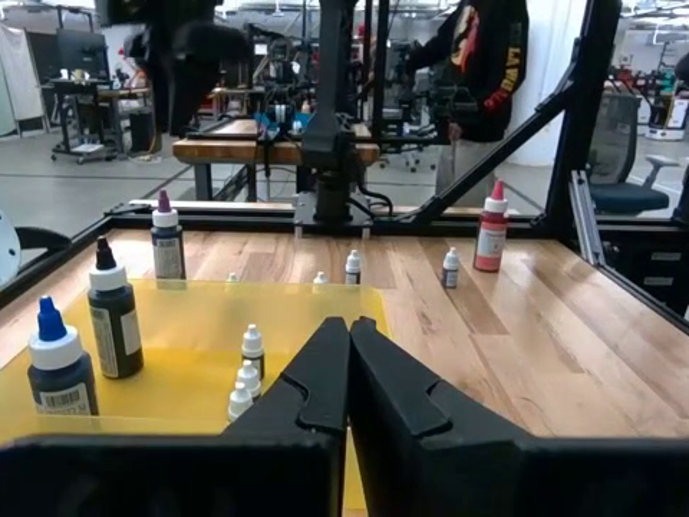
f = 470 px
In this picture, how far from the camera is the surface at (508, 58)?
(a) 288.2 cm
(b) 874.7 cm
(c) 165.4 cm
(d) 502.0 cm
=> c
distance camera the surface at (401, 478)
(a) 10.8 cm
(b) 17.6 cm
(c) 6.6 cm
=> c
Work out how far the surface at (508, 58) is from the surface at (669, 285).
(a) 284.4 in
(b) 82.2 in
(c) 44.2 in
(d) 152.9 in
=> c
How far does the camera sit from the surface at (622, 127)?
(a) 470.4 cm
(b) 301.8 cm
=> b
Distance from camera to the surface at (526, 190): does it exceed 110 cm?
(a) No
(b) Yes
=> b
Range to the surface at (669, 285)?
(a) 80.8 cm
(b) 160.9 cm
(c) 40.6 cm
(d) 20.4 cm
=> a
